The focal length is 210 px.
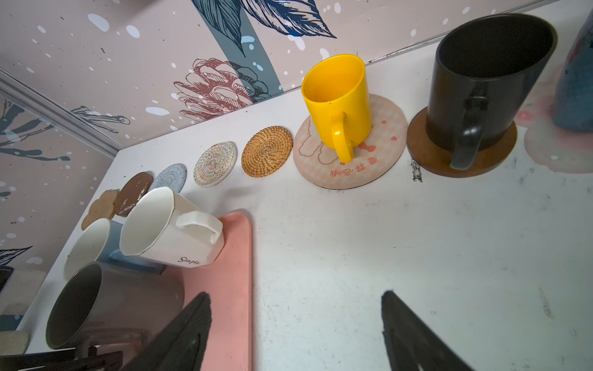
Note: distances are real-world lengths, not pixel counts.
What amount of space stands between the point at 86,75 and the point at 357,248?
71.8 centimetres

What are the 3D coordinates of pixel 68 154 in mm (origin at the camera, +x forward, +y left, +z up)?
(617, 677, 77)

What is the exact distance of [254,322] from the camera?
258 millimetres

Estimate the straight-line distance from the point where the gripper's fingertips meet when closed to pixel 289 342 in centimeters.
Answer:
18.2

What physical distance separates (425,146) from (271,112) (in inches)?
11.74

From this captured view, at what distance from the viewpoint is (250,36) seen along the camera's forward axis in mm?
414

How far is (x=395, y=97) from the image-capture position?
333 mm

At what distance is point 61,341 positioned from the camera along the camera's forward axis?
8.80 inches

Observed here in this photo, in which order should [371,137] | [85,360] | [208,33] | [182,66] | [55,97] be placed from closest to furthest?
[85,360] < [371,137] < [208,33] < [182,66] < [55,97]

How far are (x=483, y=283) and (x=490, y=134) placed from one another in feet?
0.455

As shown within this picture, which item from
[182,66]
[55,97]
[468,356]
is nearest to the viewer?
[468,356]

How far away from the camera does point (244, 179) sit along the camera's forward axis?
1.255 ft

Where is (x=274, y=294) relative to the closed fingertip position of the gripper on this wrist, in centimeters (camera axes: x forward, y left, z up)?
(17.0, 2.7, -8.3)

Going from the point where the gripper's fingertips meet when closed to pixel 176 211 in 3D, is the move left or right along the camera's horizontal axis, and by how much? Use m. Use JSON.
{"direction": "left", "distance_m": 0.138}

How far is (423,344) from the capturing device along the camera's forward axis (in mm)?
64

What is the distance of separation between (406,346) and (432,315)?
16.5 centimetres

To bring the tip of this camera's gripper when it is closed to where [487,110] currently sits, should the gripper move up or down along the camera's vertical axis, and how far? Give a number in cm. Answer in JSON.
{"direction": "up", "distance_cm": 10.8}

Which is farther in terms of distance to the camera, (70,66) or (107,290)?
(70,66)

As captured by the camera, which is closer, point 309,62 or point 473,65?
point 473,65

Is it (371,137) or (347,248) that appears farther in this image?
(371,137)

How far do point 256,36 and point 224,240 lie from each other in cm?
37.0

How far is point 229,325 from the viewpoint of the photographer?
0.265m

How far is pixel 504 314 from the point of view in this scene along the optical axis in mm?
179

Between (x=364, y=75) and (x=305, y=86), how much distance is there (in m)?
0.076

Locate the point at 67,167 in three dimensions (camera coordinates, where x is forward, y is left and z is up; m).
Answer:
(0.612, 0.674, 0.040)

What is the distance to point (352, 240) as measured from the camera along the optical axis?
0.258 m

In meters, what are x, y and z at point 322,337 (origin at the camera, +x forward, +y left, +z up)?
(0.223, -0.029, -0.155)
